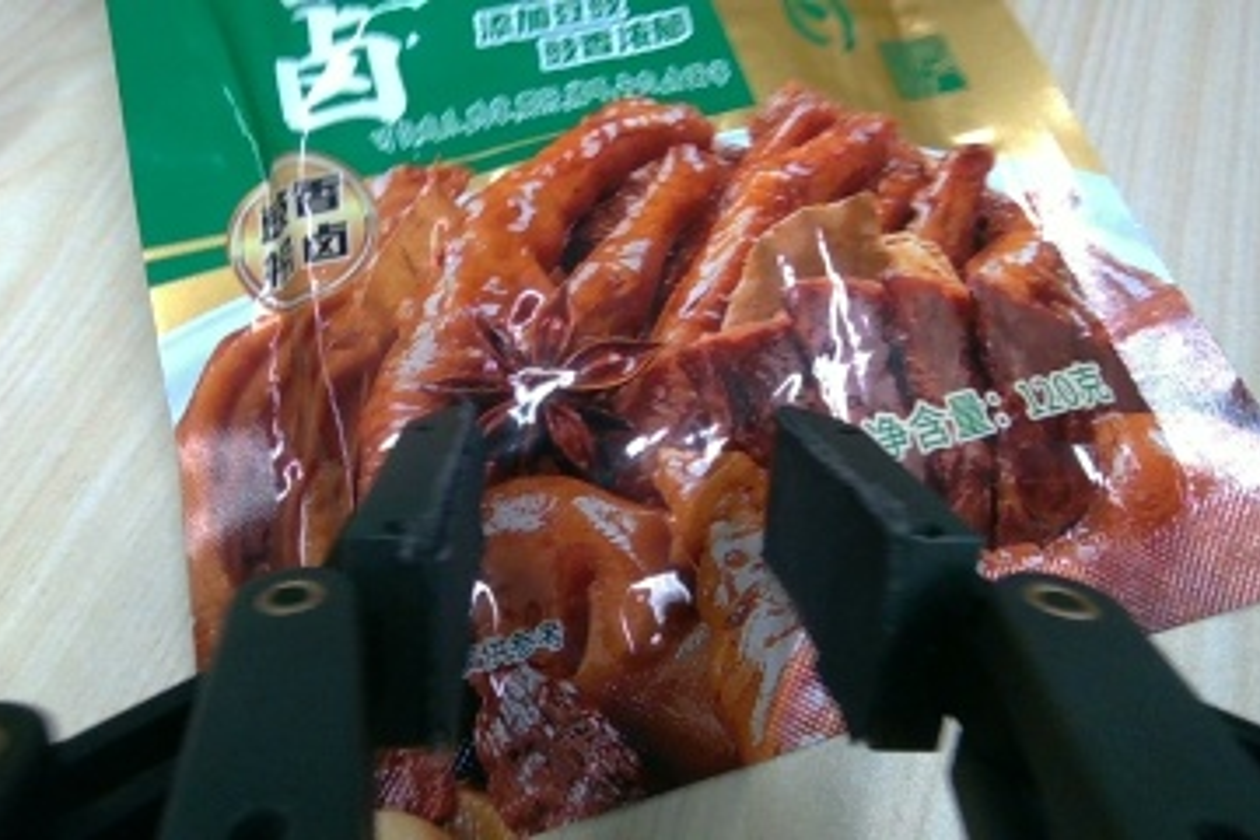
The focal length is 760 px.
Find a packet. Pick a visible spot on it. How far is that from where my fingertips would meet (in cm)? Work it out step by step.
Where the fingertips would meet: at (625, 470), depth ≈ 11.4 cm
Packet: at (635, 218), depth ≈ 12.4 cm
Ahead = object depth - fingertip depth = 12.4 - 11.4 = 1.0 cm
Right of the fingertips ≈ 0.3 cm
Down from the fingertips ≈ -4.0 cm
Straight-line distance = sqrt(ahead^2 + right^2 + down^2) = sqrt(1.0^2 + 0.3^2 + (-4.0)^2) = 4.1 cm
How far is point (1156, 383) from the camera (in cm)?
11.7
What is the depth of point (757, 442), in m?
0.109
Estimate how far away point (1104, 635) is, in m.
0.060
